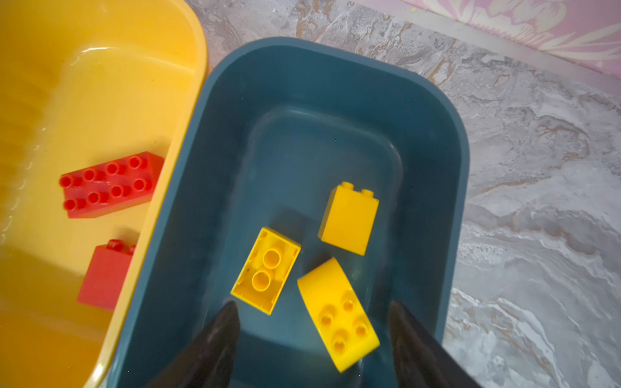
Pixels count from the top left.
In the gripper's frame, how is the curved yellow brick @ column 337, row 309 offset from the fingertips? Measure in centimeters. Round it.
Go 2 centimeters to the right, 4 centimeters down and 3 centimeters forward.
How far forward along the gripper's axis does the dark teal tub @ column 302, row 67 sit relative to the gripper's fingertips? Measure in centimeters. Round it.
Still 10 centimeters.
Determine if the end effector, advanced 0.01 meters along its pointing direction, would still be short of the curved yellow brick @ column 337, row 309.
Yes
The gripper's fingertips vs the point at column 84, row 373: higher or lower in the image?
The gripper's fingertips are higher in the image.
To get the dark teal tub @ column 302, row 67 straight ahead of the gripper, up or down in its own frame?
To aim directly at the dark teal tub @ column 302, row 67, the end effector must shift, in its own frame, up.
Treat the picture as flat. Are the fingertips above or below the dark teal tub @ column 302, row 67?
In the picture, the fingertips are below the dark teal tub @ column 302, row 67.
